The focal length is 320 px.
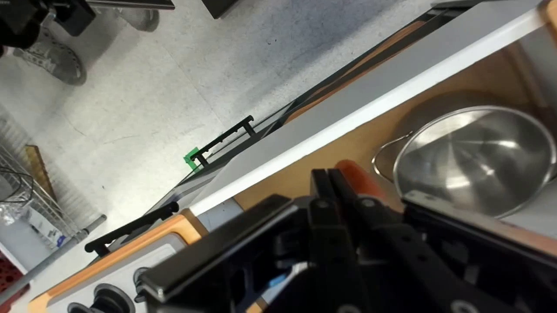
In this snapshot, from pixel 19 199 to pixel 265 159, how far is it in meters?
1.221

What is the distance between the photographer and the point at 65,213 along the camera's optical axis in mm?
1306

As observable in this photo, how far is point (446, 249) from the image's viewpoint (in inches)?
4.33

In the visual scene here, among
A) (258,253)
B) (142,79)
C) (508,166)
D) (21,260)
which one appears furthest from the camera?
(21,260)

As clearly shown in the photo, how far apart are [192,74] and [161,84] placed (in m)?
0.114

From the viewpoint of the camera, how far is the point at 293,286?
87 millimetres

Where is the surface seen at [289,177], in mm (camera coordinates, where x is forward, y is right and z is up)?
(374, 13, -25)

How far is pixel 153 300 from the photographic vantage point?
7.8 cm

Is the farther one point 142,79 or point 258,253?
point 142,79

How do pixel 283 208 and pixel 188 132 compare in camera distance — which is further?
pixel 188 132

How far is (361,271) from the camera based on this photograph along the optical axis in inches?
3.50

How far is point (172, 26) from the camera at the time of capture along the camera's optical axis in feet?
2.860

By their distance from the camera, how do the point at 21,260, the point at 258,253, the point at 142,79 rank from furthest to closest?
the point at 21,260 > the point at 142,79 > the point at 258,253

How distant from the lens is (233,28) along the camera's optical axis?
0.825 metres

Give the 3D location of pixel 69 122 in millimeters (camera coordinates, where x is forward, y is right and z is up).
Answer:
(1126, -735, 119)

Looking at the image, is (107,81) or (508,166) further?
(107,81)

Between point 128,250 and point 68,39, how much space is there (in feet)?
2.974

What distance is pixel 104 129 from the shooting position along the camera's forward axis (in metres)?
1.091

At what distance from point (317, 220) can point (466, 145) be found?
238 millimetres

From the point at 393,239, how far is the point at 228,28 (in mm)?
831

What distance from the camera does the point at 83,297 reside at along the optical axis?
0.419 m

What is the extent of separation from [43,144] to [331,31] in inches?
44.43

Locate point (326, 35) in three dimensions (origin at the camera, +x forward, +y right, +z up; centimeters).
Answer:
(77.2, 11.7, 29.4)
